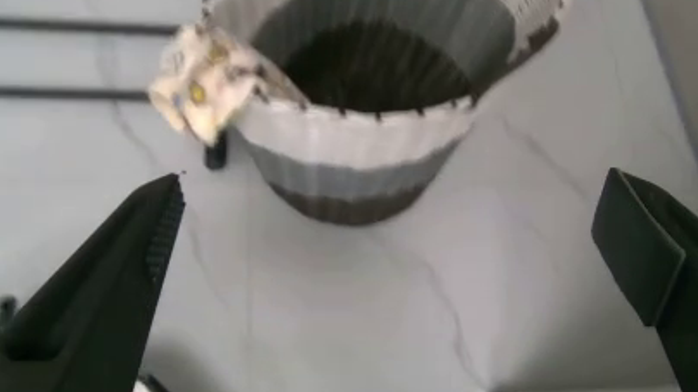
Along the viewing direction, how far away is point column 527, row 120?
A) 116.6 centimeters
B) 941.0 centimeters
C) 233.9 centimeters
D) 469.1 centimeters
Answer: A
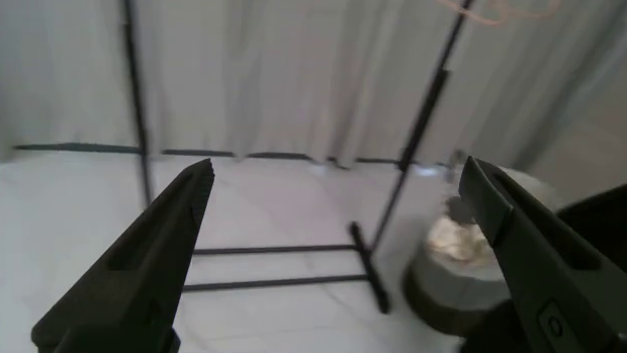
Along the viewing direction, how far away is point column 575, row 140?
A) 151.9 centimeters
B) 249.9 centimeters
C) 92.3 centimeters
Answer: A
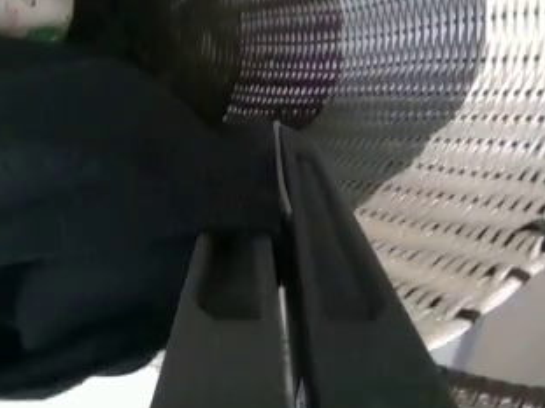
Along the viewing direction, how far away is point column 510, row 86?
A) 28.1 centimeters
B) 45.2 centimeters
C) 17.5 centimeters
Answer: B
